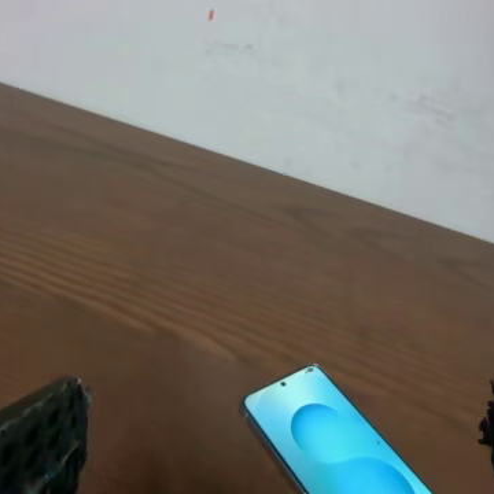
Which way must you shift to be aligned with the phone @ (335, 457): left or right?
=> right
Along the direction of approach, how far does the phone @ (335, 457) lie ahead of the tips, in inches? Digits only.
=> 4.5
